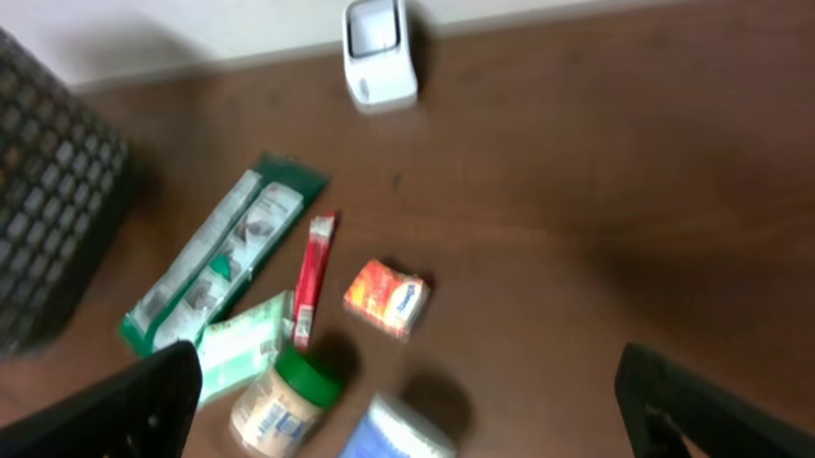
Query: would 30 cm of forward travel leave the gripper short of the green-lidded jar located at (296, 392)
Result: no
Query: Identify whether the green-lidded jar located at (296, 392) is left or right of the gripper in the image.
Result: left
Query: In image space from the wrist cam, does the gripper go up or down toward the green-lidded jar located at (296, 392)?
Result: down
